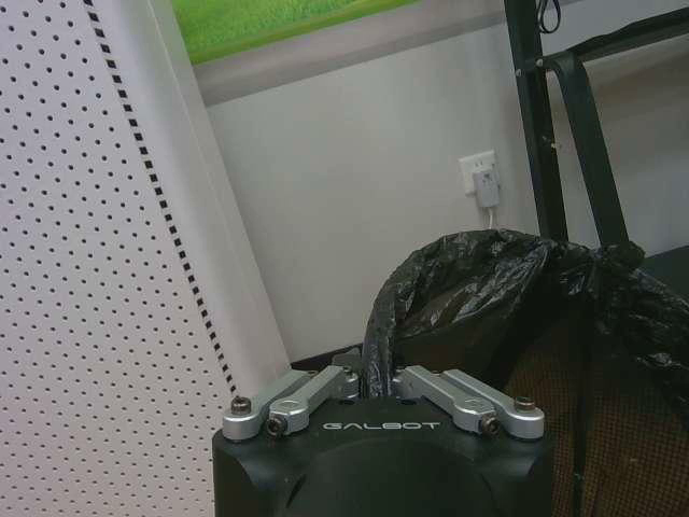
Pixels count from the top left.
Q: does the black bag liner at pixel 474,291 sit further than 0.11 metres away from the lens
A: yes
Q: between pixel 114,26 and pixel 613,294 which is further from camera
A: pixel 114,26
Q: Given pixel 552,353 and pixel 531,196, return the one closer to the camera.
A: pixel 552,353
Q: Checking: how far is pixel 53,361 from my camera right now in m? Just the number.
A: 0.467
